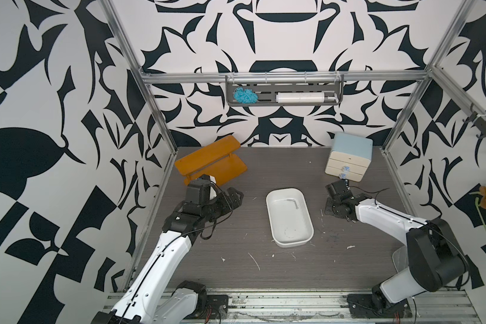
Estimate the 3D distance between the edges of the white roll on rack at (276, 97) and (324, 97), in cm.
19.5
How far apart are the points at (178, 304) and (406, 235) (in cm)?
56.0
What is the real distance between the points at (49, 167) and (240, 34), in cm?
71.6
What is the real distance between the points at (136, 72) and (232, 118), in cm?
43.7
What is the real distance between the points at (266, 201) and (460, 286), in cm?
75.7
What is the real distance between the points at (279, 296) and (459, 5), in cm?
117.3
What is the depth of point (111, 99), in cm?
78.9
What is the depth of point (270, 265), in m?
0.840
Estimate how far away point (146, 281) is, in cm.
43.4
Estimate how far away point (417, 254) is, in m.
0.457
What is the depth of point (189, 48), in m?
0.867
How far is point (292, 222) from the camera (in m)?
0.945
